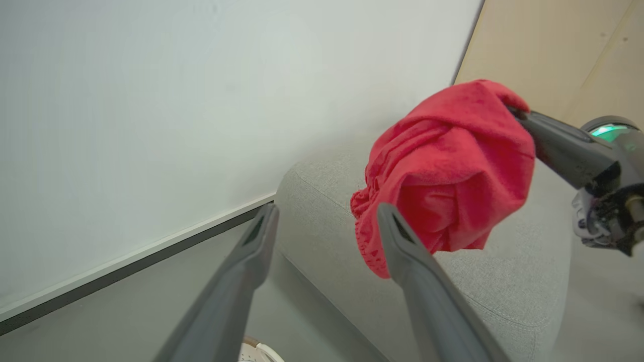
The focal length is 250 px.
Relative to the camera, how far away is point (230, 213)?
0.785 m

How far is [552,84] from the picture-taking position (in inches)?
44.33

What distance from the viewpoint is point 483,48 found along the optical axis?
4.163 ft

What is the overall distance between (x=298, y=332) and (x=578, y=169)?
23.62 inches

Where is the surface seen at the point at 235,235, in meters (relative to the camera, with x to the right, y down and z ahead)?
(-0.278, 0.138, 0.786)

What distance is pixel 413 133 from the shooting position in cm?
15.9

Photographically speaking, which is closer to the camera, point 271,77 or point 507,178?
point 507,178

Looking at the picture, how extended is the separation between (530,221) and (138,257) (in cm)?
88.3

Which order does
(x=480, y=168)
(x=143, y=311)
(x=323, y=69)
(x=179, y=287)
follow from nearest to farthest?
(x=480, y=168) < (x=143, y=311) < (x=179, y=287) < (x=323, y=69)

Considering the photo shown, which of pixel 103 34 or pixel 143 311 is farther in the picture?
pixel 143 311

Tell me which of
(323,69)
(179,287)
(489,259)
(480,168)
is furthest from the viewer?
(323,69)

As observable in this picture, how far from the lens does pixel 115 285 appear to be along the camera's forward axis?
613 millimetres

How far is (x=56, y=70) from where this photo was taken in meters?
0.376

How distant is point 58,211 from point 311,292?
0.585 metres

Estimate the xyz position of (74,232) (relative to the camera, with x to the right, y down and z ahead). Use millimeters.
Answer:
(-532, 86, 505)

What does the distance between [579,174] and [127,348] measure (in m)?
0.766

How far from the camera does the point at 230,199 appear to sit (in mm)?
766

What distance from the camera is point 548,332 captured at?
332 millimetres

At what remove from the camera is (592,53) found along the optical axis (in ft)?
3.230

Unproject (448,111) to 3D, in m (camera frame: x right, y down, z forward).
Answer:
(0.077, -0.049, 0.150)

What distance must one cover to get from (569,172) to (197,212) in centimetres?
76.1

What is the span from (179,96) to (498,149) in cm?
59.4

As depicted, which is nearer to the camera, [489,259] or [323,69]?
[489,259]
